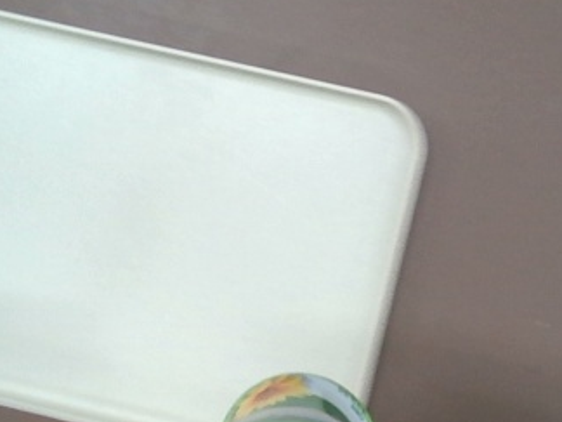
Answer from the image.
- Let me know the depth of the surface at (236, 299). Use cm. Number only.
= 47
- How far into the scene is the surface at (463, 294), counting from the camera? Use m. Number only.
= 0.45
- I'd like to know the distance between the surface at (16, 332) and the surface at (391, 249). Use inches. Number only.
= 11
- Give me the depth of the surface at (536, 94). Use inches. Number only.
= 17
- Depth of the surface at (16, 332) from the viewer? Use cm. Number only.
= 49
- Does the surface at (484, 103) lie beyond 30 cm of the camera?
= yes
